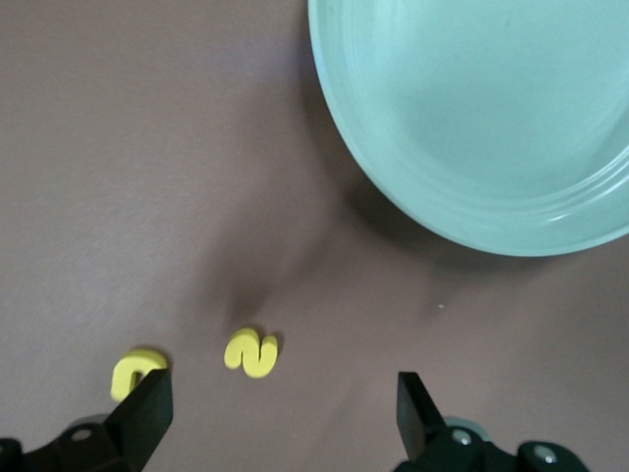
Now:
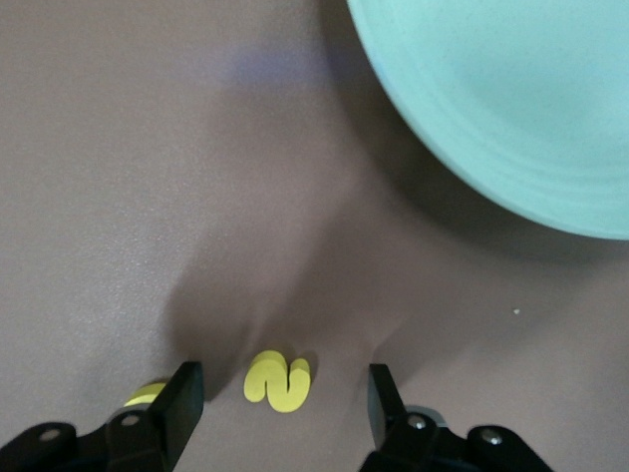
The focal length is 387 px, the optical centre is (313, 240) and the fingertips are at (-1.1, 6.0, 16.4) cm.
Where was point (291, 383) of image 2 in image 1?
[262, 354]
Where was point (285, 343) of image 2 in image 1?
[258, 322]
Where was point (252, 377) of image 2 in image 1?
[231, 349]
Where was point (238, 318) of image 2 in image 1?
[222, 301]
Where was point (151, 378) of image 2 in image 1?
[148, 347]
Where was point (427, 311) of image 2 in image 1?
[371, 301]
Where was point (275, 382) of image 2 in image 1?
[249, 353]
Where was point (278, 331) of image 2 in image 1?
[253, 312]
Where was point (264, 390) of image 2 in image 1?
[240, 359]
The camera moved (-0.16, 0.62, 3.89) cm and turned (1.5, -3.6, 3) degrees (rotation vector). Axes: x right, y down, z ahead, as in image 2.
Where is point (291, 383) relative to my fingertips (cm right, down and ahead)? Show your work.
In image 1: (262, 354)
Lens distortion: small
With the camera's turn undone = (262, 354) rotated by (-1.5, 3.6, -3) degrees = (293, 366)
Shift in y = 366 - 383 = -17 px
Pixels from centre = 366 - 240 = 126 px
Depth = (focal length · move down - pixels from centre · move ahead) / shift = (387 · 0.62 - 126 · 3.89) / (-17) = (239.94 - 490.14) / (-17) = -250.2 / (-17) = 14.7 cm
Right of the camera = (x - centre x) · depth / focal length = (291 - 313) · 14.7 / 387 = -0.8 cm
Down from the camera = (y - centre y) · depth / focal length = (383 - 240) · 14.7 / 387 = 5.4 cm
From the fingertips = (right, down, depth) - fingertips = (-0.8, 5.4, 14.7) - (-1.1, 6.0, 16.4) = (0.3, -0.6, -1.7) cm
Between the fingers? yes
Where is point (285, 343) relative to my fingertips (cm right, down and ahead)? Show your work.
In image 1: (258, 322)
Lens distortion: small
With the camera's turn undone = (258, 322) rotated by (-1.5, 3.6, -3) degrees = (287, 334)
Shift in y = 334 - 343 = -9 px, too small to triangulate
Estimated depth ≈ 15.2 cm
Right of the camera = (x - centre x) · depth / focal length = (285 - 313) · 15.2 / 387 = -1.1 cm
Down from the camera = (y - centre y) · depth / focal length = (343 - 240) · 15.2 / 387 = 4.0 cm
From the fingertips = (right, down, depth) - fingertips = (-1.1, 4.0, 15.2) - (-1.1, 6.0, 16.4) = (0.0, -2.0, -1.2) cm
Between the fingers? no
